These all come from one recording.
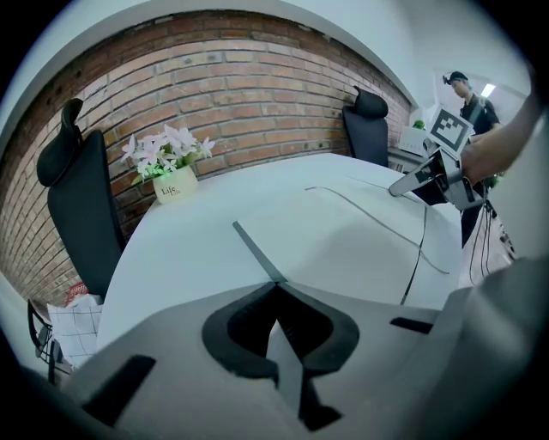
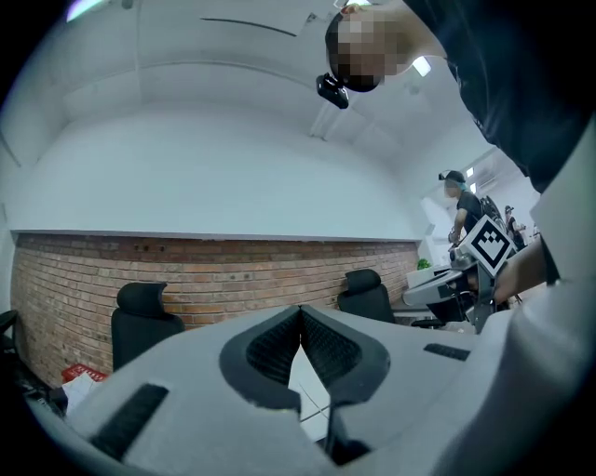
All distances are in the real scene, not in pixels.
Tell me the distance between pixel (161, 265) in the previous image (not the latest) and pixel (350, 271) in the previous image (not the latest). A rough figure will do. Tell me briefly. Best guess: 226 millimetres.
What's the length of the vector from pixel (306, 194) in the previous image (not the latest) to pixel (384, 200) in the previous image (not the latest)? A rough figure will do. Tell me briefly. My estimate is 155 millimetres.
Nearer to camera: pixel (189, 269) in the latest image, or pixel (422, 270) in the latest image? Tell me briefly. It's pixel (189, 269) in the latest image.
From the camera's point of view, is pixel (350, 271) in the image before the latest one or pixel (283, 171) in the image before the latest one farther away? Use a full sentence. Pixel (283, 171) in the image before the latest one lies farther out.
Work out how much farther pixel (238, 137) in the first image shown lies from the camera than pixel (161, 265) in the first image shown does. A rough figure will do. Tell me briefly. Approximately 316 millimetres.
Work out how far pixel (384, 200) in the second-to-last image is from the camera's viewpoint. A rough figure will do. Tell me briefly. It's 202 millimetres away.
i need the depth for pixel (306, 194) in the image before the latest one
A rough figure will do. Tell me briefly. Maybe 247 millimetres.
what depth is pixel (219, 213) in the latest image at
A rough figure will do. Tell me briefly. Estimated at 747 millimetres.
